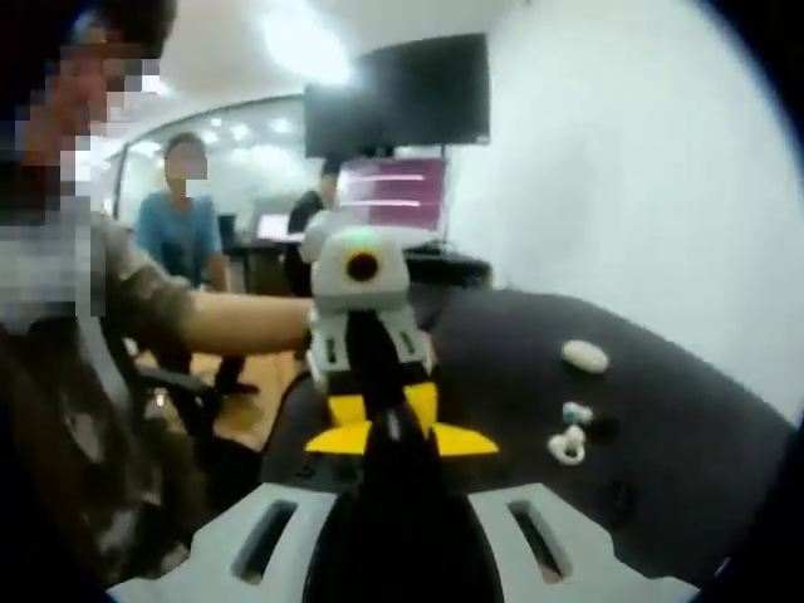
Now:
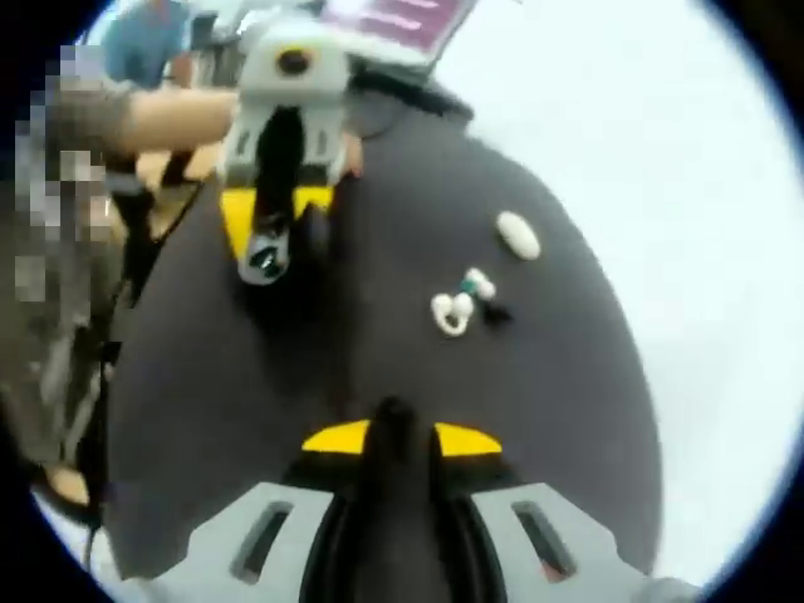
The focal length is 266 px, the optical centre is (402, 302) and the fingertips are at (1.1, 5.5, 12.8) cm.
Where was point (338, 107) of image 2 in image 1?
[407, 305]
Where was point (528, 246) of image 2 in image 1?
[599, 361]
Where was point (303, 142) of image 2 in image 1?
[392, 344]
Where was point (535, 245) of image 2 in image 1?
[603, 357]
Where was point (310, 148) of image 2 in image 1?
[400, 349]
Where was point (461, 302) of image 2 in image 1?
[572, 434]
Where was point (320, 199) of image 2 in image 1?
[430, 393]
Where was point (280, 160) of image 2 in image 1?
[374, 362]
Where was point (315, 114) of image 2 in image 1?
[390, 315]
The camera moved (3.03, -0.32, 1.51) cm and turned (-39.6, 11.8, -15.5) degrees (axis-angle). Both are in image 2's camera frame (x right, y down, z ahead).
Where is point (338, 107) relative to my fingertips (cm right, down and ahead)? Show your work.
In image 1: (407, 305)
Lens distortion: too large to triangulate
Depth ≈ 15.7 cm
Right of the camera ≈ -4.8 cm
Down from the camera ≈ -14.7 cm
Offset = (right, down, depth) - fingertips = (-4.8, -14.7, 15.7) - (1.1, 5.5, 12.8) = (-5.9, -20.2, 2.9) cm
Between the fingers? no
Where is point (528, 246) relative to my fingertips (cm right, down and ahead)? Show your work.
In image 1: (599, 361)
Lens distortion: too large to triangulate
Depth ≈ 26.6 cm
Right of the camera ≈ 13.8 cm
Down from the camera ≈ -6.1 cm
Offset = (right, down, depth) - fingertips = (13.8, -6.1, 26.6) - (1.1, 5.5, 12.8) = (12.7, -11.6, 13.8) cm
Between the fingers? no
